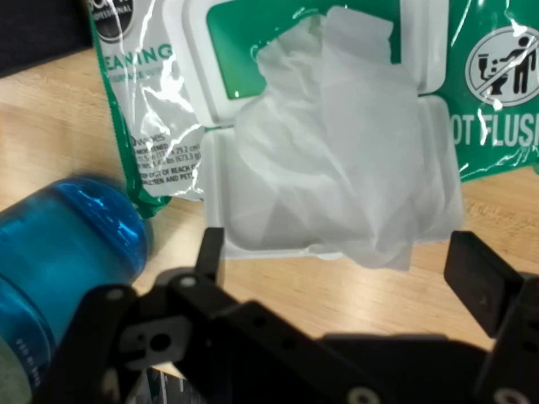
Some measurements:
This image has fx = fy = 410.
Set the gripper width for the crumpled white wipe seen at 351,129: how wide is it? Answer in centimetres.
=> 7 cm.
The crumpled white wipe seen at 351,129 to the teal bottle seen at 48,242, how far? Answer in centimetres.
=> 17 cm.
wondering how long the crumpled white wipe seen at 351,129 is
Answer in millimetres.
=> 101 mm.
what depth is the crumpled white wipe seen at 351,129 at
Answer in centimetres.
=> 15 cm.
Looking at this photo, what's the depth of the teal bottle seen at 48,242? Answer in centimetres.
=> 22 cm.
